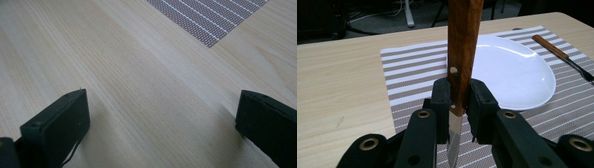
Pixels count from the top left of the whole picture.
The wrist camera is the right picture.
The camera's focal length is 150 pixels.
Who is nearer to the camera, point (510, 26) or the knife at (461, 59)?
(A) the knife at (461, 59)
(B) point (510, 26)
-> A
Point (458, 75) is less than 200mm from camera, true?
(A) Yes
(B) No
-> A
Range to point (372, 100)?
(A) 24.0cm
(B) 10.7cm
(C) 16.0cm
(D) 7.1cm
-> A
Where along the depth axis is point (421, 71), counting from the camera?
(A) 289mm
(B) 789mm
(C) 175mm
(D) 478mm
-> A
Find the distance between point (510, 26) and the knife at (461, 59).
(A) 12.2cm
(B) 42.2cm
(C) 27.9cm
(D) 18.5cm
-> B
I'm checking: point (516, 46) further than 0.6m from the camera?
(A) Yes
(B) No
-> B
